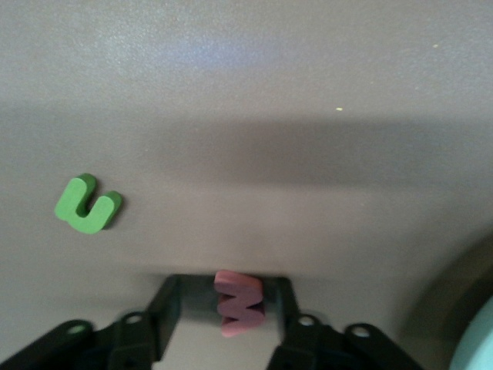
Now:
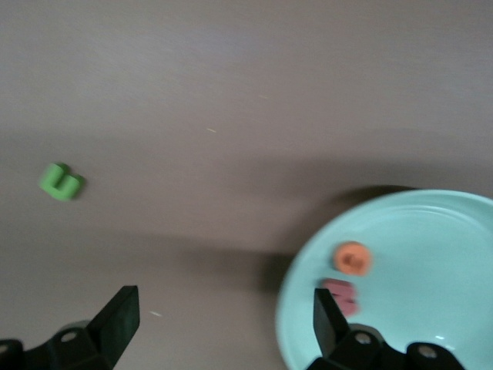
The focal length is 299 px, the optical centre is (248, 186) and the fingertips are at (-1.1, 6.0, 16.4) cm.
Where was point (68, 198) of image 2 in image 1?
[99, 228]
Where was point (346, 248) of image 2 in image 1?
out of view
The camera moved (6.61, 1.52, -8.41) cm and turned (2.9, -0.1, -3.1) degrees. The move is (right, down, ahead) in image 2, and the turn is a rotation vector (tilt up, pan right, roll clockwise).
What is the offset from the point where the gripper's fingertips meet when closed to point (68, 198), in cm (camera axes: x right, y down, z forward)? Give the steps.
In image 1: (99, 228)
Lens distortion: small
Corrected for the turn = (99, 228) rotated by (-2.9, 0.1, 3.1) degrees = (96, 235)
Shift in y = 235 − 198 = 37 px
Pixels from centre = 235 − 186 = 49 px
Depth = (focal length × move down − pixels from centre × move ahead) ÷ shift = (299 × 1.52 − 49 × (-8.41)) ÷ 37 = (454.48 − (-412.09)) ÷ 37 = 866.57 ÷ 37 = 23.4 cm
Right of the camera = (x − centre x) × depth ÷ focal length = (68 − 248) × 23.4 ÷ 299 = -14.1 cm
Down from the camera = (y − centre y) × depth ÷ focal length = (198 − 186) × 23.4 ÷ 299 = 0.9 cm
Offset = (right, down, depth) − fingertips = (-14.1, 0.9, 23.4) − (-1.1, 6.0, 16.4) = (-13.0, -5.1, 7.0) cm
Would closing now pinch that exact spot? no
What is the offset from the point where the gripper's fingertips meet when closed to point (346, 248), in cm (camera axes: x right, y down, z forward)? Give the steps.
In image 1: out of view, so can't triangulate
Depth ≈ 22.1 cm
Right of the camera = (x − centre x) × depth ÷ focal length = (346 − 248) × 22.1 ÷ 299 = 7.2 cm
Down from the camera = (y − centre y) × depth ÷ focal length = (248 − 186) × 22.1 ÷ 299 = 4.6 cm
Offset = (right, down, depth) − fingertips = (7.2, 4.6, 22.1) − (-1.1, 6.0, 16.4) = (8.3, -1.4, 5.7) cm
Would closing now pinch that exact spot? no
